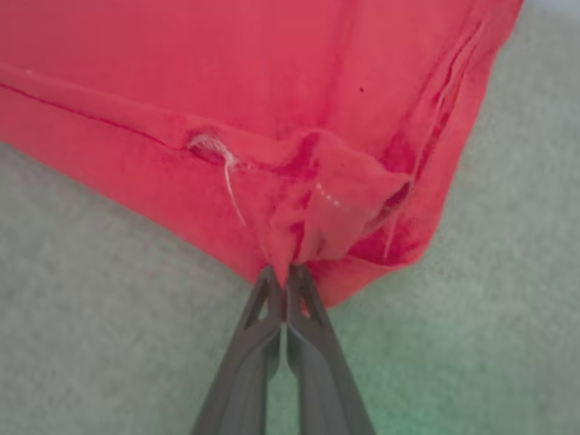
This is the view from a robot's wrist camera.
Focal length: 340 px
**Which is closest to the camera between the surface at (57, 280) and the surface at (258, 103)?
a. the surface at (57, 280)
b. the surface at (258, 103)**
a

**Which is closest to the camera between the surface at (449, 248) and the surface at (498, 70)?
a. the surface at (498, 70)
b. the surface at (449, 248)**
b

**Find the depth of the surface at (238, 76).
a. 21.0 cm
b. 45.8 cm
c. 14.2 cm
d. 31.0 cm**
c

